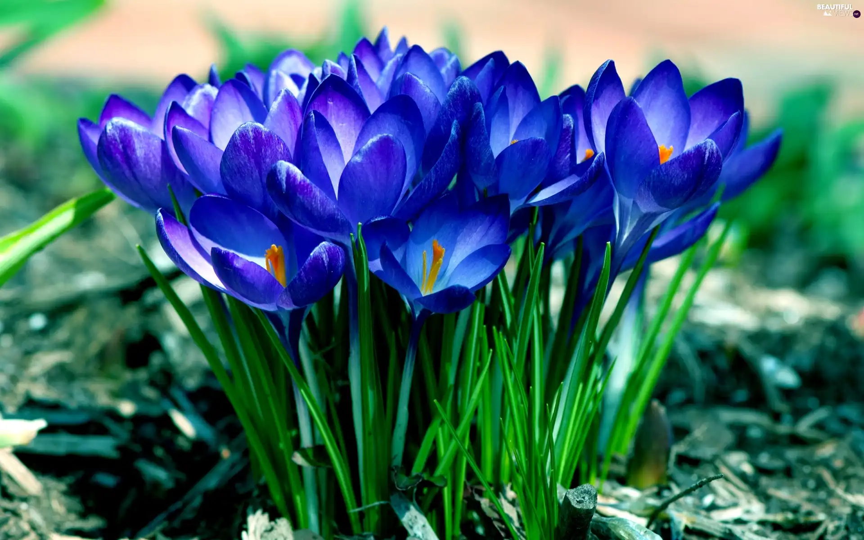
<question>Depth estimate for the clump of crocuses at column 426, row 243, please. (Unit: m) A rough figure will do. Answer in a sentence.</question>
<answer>The clump of crocuses at column 426, row 243 appears at a camera distance of 0.30 meters.</answer>
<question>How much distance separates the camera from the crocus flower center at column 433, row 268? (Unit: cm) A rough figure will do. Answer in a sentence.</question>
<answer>From where the picture was taken, the crocus flower center at column 433, row 268 is about 30 centimeters away.</answer>
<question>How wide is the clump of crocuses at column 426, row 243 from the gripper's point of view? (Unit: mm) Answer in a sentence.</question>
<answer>Side to side, the width of the clump of crocuses at column 426, row 243 is about 165 millimeters.</answer>
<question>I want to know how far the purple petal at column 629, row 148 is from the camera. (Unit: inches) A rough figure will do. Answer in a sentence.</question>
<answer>The estimated depth of the purple petal at column 629, row 148 from the camera is 12 inches.</answer>
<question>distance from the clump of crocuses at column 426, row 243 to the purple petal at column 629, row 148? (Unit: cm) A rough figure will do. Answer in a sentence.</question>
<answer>The straight-line distance between the clump of crocuses at column 426, row 243 and the purple petal at column 629, row 148 is 6 centimeters.</answer>
